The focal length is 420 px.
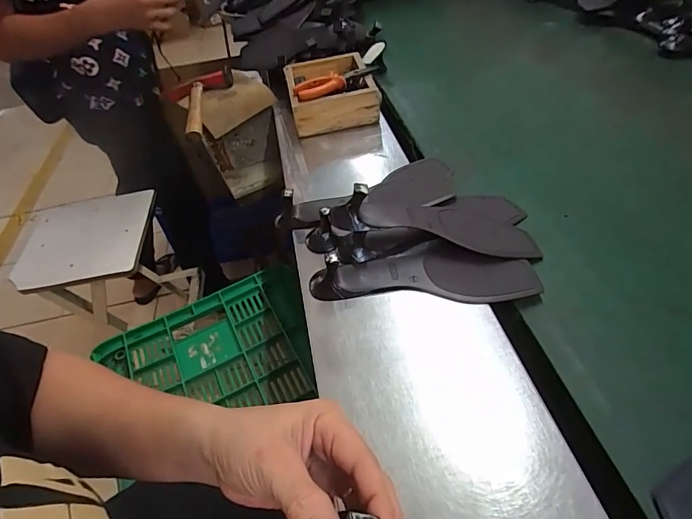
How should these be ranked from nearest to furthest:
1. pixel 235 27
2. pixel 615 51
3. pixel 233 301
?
1. pixel 233 301
2. pixel 615 51
3. pixel 235 27

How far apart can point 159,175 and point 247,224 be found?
1.194ft

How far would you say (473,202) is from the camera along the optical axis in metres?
0.572

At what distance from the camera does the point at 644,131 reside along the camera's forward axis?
833 millimetres

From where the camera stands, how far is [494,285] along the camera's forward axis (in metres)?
0.468

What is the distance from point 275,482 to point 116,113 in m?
1.363

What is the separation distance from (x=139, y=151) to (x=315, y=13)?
2.712 feet

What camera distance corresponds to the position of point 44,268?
932mm

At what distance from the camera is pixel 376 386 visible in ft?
1.320

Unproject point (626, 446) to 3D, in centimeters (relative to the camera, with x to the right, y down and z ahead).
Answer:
(24.0, 16.0, 36.8)

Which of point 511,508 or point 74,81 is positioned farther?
point 74,81

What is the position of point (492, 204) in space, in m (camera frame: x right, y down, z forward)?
(0.199, -0.075, 0.576)

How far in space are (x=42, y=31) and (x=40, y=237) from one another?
475mm

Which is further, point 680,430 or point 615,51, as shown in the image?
point 615,51

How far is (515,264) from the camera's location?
19.40 inches

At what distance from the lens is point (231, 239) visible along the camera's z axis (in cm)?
166.7

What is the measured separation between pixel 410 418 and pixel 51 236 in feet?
3.457

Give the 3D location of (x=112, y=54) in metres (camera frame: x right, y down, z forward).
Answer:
(-0.540, -0.474, 0.935)

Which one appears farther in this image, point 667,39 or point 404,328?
point 667,39

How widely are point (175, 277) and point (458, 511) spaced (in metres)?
1.174

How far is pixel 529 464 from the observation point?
0.346 meters

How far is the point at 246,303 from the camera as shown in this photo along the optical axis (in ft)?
2.634

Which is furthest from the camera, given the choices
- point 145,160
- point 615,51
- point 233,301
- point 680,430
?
point 145,160
